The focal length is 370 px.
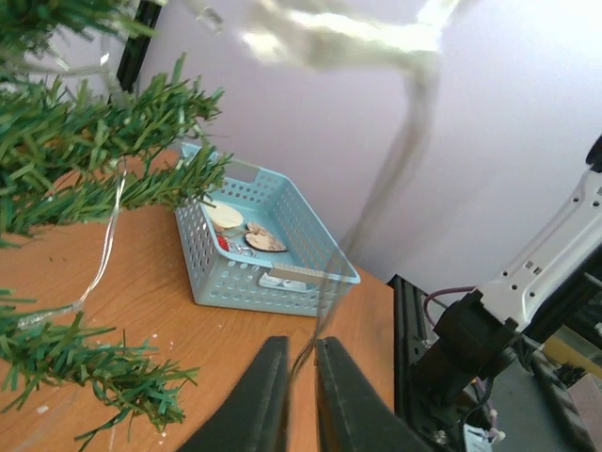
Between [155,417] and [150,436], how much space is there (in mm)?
163

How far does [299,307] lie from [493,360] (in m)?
0.237

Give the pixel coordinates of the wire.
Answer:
[411, 141]

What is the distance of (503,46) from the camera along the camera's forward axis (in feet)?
2.040

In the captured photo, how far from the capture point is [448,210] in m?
0.728

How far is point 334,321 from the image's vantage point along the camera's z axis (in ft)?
1.748

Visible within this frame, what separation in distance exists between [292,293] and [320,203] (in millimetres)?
362

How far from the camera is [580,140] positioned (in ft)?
2.093

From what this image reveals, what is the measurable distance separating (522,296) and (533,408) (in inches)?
13.04

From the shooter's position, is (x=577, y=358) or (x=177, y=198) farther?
(x=577, y=358)

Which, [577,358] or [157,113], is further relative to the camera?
[577,358]

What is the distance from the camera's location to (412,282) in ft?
2.607

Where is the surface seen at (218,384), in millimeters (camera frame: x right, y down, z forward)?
(-74, 148, 344)

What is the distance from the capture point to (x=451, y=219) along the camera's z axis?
73.3 cm

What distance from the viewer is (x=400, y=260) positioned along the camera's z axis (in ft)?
2.578

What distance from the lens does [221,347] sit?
38.3 centimetres

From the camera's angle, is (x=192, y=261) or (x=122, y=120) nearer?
(x=122, y=120)

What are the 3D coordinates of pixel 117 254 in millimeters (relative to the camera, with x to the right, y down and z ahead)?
(-208, 32, 420)
